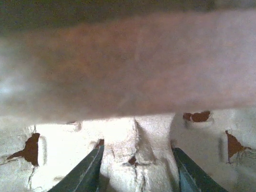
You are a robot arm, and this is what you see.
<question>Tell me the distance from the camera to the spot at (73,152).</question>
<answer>117mm</answer>
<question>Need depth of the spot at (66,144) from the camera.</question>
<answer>115mm</answer>
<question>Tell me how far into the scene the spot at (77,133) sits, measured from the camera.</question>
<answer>114mm</answer>
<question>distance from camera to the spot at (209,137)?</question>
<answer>117mm</answer>
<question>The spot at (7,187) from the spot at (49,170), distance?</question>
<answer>26mm</answer>
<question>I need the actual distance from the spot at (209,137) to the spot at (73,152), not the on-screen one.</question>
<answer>85mm</answer>
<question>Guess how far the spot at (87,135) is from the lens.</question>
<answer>114mm</answer>
